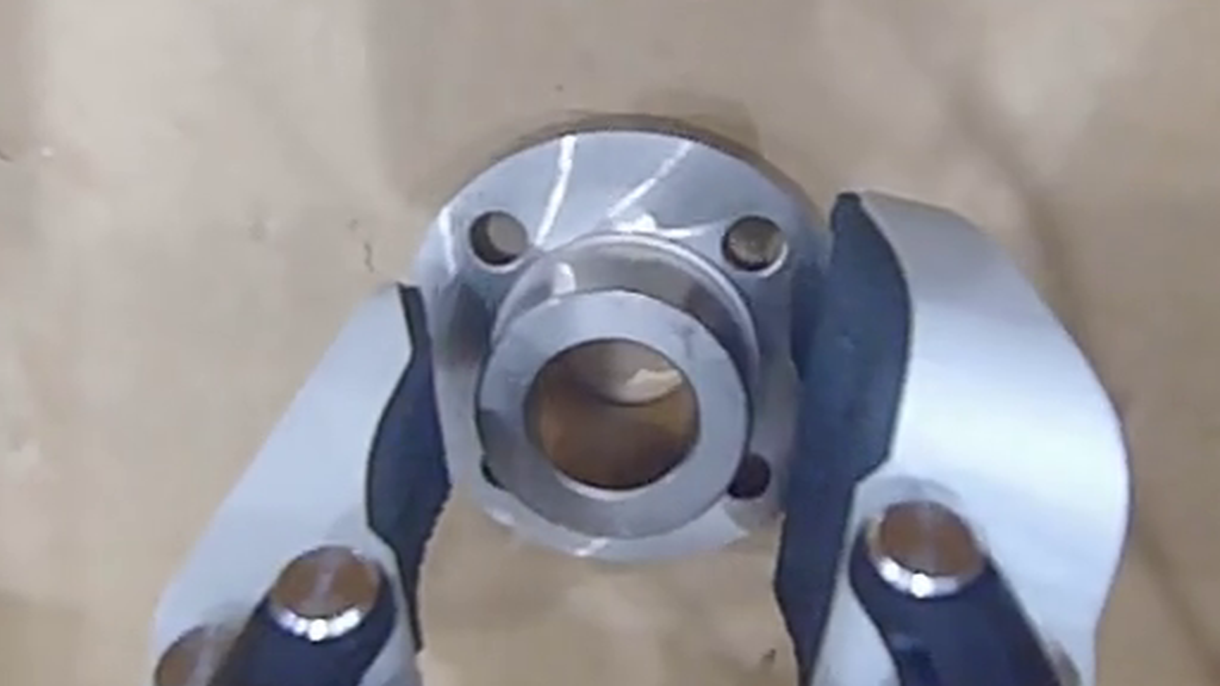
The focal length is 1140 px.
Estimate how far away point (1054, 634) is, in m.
0.091
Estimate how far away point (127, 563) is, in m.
0.166
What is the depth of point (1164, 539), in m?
0.146
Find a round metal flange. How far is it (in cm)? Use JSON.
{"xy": [606, 284], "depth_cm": 12.1}
